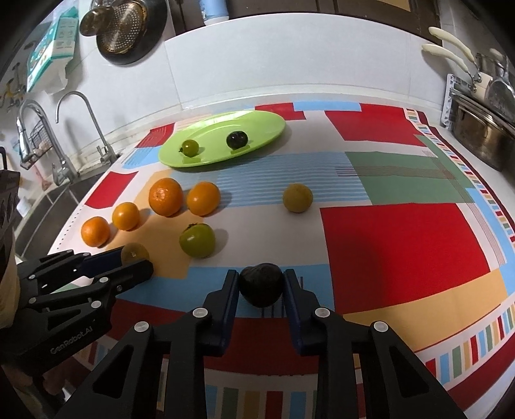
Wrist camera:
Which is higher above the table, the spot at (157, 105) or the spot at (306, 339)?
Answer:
spot at (157, 105)
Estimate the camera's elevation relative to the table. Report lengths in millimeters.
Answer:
129
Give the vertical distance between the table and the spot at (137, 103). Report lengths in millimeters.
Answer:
104
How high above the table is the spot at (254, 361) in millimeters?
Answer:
0
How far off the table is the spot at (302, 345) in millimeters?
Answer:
53
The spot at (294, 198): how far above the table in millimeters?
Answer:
18
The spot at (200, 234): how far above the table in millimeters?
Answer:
23
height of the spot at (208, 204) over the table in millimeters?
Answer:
16
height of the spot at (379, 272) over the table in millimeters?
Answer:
0
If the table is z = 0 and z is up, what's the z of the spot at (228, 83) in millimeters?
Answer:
81
